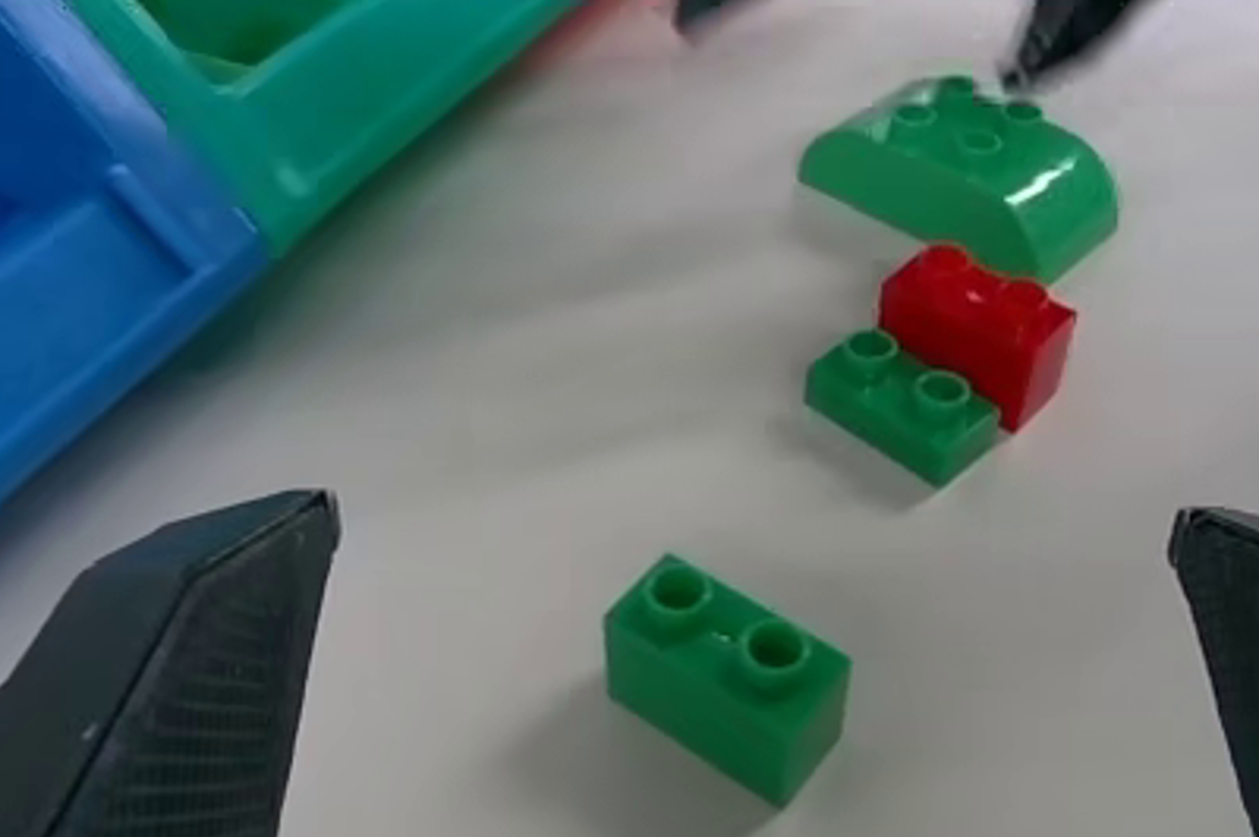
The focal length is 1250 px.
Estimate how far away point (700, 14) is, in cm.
29.2
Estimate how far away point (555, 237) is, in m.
0.274
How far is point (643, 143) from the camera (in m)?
0.300
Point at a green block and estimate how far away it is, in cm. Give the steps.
Position in the image: (709, 665)
Edge pixels: (612, 611), (834, 744)
Apparent size = sqrt((834 - 612)^2 + (744 - 611)^2) = 259 px
Real size: about 3.6 cm
Depth = focal length * real size / apparent size = 1250 * 3.6 / 259 = 17.4 cm
